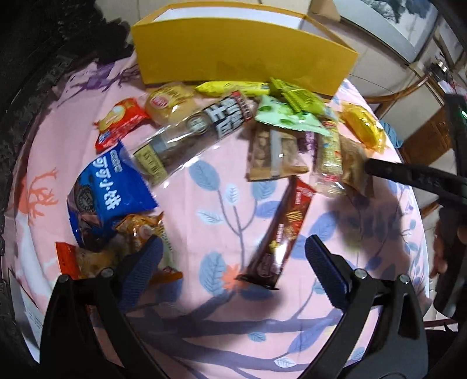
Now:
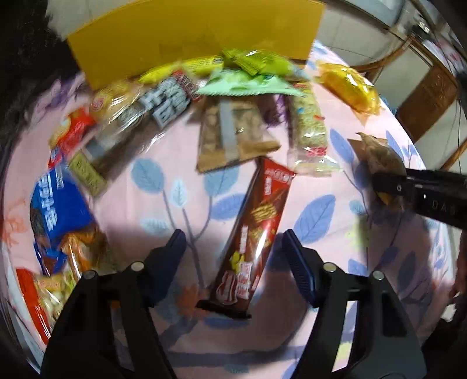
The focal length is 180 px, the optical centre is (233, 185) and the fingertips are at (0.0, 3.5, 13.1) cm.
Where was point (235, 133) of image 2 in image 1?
[280, 156]
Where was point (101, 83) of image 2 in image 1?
[156, 80]
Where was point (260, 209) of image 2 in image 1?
[292, 213]
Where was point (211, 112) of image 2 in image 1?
[262, 135]
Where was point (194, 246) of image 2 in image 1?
[241, 235]
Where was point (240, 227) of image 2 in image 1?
[277, 224]
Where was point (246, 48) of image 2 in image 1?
[289, 80]
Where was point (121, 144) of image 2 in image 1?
[187, 146]
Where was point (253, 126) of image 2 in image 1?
[293, 153]
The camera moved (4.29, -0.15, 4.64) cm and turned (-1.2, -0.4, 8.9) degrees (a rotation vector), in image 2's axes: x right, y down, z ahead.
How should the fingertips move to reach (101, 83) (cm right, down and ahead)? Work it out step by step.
Match in image 1: (156, 80)
Lens distortion: too large to triangulate
Depth by eye ≈ 16.5 cm
Right of the camera ≈ -18.0 cm
Down from the camera ≈ -13.9 cm
From the fingertips = (right, down, depth) − fingertips = (-18.0, -13.9, 16.5) − (0.0, 3.5, 13.1) = (-18.0, -17.4, 3.4) cm
Between the fingers? no
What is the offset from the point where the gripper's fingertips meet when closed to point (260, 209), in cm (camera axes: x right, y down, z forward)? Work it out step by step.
Match in image 1: (292, 213)
Lens distortion: too large to triangulate
Depth by eye ≈ 11.7 cm
Right of the camera = (x − centre x) × depth ÷ focal length = (260 − 233) × 11.7 ÷ 180 = 1.8 cm
Down from the camera = (y − centre y) × depth ÷ focal length = (209 − 185) × 11.7 ÷ 180 = 1.6 cm
From the fingertips = (right, down, depth) − fingertips = (1.8, 1.6, 11.7) − (0.0, 3.5, 13.1) = (1.8, -1.9, -1.4) cm
Between the fingers? no
